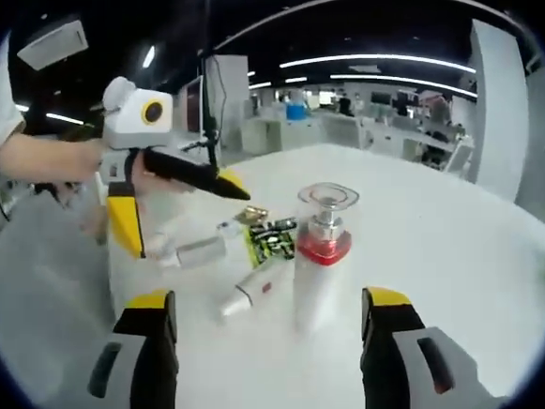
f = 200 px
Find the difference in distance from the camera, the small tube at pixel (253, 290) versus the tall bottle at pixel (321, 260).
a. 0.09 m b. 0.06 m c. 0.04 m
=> a
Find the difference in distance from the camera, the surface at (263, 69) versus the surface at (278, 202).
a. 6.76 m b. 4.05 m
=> b
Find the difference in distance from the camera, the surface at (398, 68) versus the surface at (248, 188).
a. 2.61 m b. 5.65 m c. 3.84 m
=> a
